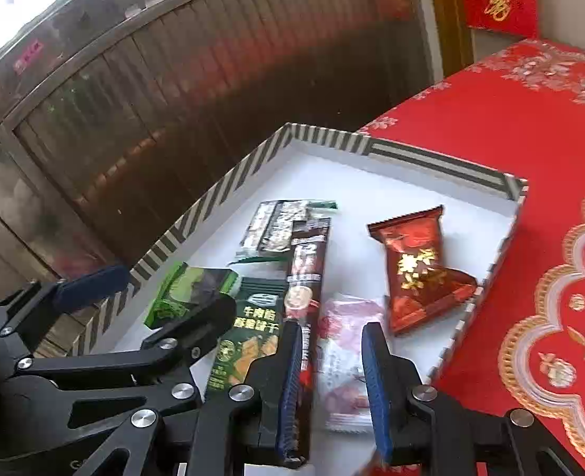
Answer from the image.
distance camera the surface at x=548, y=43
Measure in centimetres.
35.7 cm

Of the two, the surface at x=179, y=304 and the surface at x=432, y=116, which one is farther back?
the surface at x=432, y=116

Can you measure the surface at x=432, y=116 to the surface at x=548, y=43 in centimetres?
37.5 cm

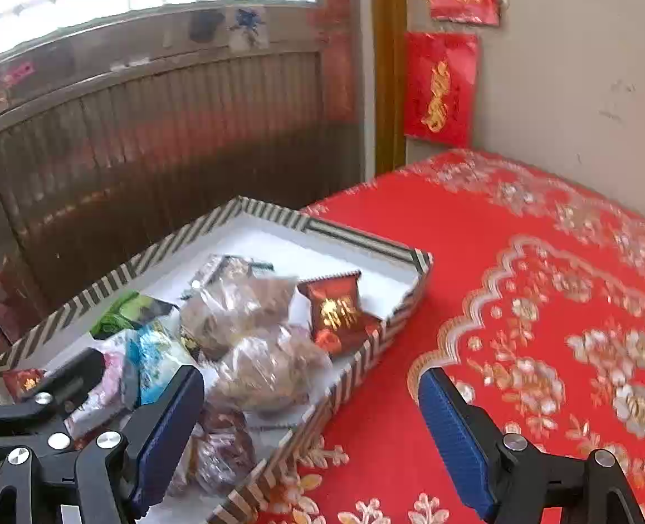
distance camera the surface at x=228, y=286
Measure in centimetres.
20.6 cm

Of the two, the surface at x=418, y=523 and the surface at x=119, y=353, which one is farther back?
the surface at x=119, y=353

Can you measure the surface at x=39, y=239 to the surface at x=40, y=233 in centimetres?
1.0 cm

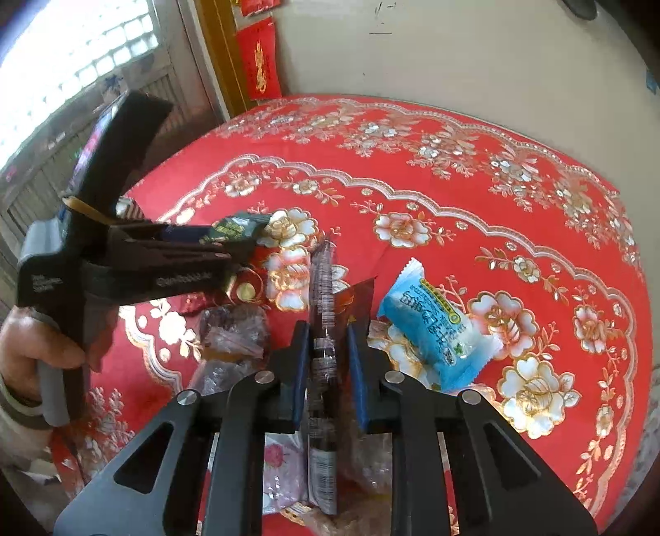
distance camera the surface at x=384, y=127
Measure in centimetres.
34.4 cm

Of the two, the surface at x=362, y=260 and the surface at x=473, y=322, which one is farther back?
the surface at x=362, y=260

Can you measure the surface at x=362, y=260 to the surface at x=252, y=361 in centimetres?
11.3 cm

